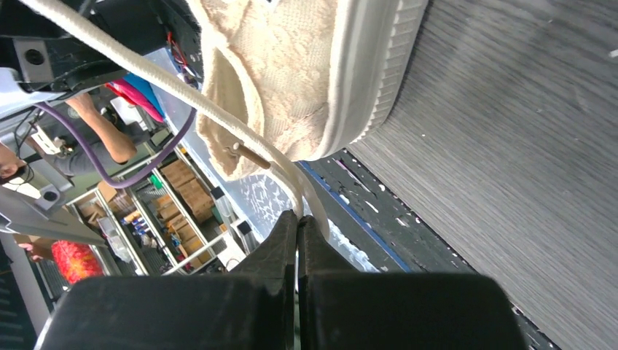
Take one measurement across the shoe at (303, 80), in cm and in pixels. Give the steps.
True size ≈ 8.8 cm
Edges: (204, 80), (401, 80)
Size in the image = 401 - 204 = 197 px
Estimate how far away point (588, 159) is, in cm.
10.4
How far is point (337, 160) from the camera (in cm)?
24.2
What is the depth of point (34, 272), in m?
3.48
